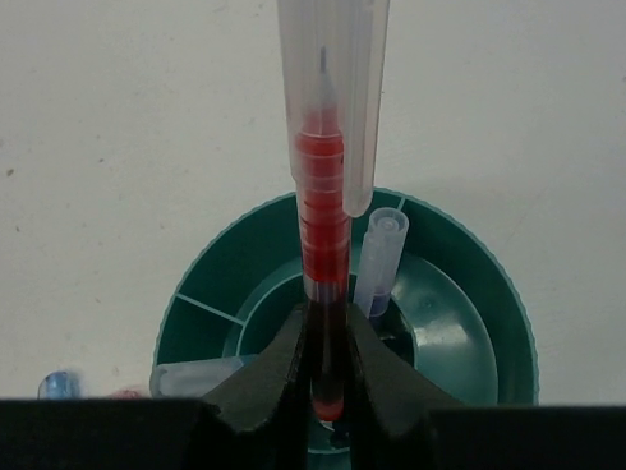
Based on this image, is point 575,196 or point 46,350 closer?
point 575,196

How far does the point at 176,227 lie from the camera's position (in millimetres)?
329

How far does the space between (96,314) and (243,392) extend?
0.263 metres

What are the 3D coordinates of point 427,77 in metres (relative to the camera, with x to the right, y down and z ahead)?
(0.077, -0.105, 0.335)

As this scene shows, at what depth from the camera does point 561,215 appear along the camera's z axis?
28.7 centimetres

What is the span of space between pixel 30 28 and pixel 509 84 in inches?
14.74

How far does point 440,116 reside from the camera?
323mm

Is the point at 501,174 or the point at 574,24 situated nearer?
the point at 501,174

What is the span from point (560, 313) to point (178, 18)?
1.116 ft

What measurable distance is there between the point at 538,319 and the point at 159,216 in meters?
0.241

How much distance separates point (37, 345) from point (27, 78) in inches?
8.34

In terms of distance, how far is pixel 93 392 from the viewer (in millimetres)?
301

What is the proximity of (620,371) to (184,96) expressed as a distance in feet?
1.064

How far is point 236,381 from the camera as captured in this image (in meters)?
0.093

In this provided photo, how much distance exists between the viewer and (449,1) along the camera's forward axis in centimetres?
35.3

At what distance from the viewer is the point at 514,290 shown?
0.186 metres

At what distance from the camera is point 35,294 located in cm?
33.1

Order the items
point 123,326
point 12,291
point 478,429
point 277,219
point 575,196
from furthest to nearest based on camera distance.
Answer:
point 12,291
point 123,326
point 575,196
point 277,219
point 478,429

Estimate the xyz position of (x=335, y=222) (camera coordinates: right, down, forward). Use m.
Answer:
(0.004, -0.002, 0.092)

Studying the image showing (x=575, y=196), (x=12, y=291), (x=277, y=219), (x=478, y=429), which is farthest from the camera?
(x=12, y=291)

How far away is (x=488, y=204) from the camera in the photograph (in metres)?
0.297

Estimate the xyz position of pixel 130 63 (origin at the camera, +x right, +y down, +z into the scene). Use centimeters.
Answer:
(-13.7, -12.9, 38.4)
